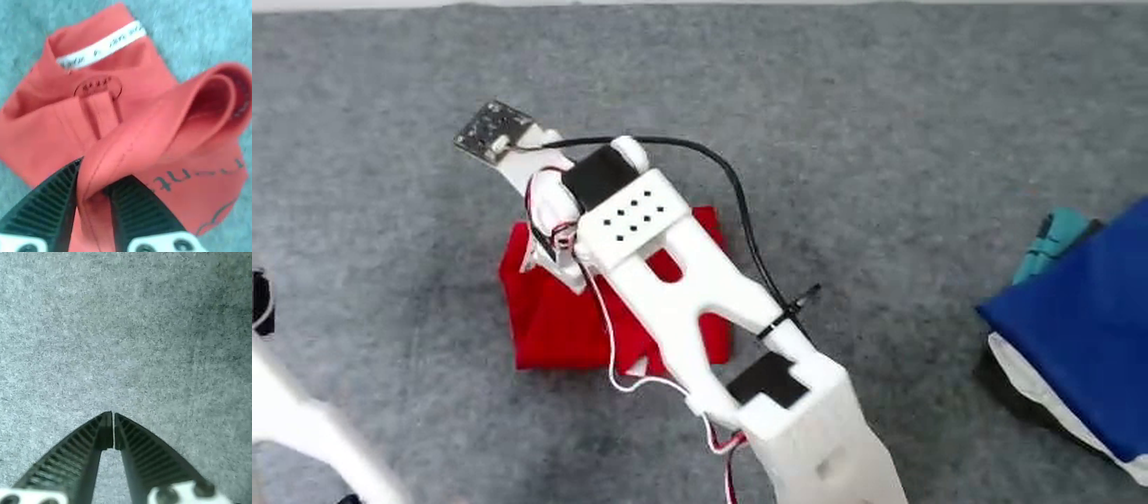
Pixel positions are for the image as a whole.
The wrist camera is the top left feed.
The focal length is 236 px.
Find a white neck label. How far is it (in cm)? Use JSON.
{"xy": [98, 44], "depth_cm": 17.0}
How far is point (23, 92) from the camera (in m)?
0.169
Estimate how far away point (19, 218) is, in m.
0.085
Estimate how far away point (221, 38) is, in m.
0.177
